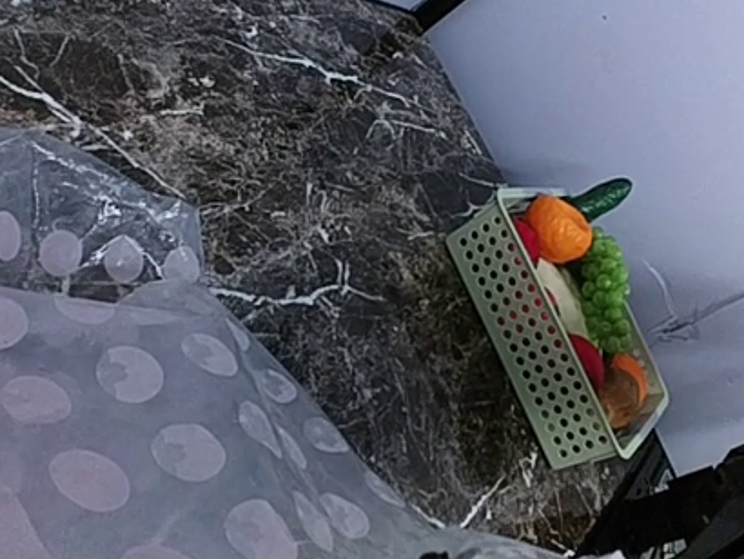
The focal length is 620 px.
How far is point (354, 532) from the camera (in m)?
0.38
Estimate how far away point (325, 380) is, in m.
0.44
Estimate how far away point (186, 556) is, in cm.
27.8
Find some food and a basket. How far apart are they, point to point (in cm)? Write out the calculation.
Food: at (565, 233), depth ≈ 65.2 cm
Basket: at (523, 325), depth ≈ 60.3 cm
Difference in the image plane ≈ 10.5 cm
Depth difference = 65.2 - 60.3 = 4.9 cm
Straight-line distance = √(difference in the image plane² + depth difference²) = √(10.5² + 4.9²) = 11.6 cm
